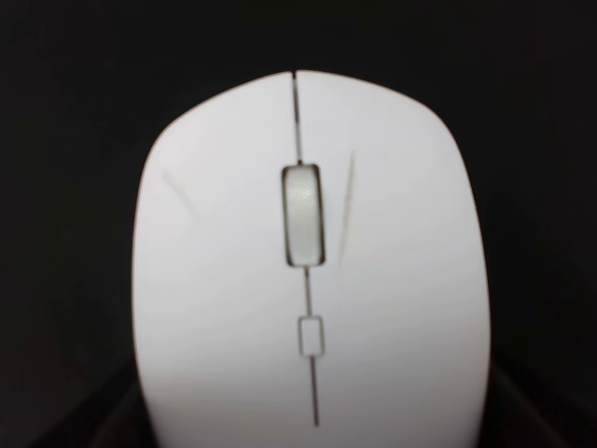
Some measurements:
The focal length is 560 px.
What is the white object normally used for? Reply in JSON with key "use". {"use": "moving the pointer and clicking on a computer"}
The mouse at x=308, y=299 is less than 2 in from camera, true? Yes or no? No
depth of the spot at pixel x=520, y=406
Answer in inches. As far as I can tell, the spot at pixel x=520, y=406 is 4.1 in from the camera.
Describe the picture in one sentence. A white computer mouse with a scroll wheel and a couple of faint marks on its buttons is seen from above against a dark background.
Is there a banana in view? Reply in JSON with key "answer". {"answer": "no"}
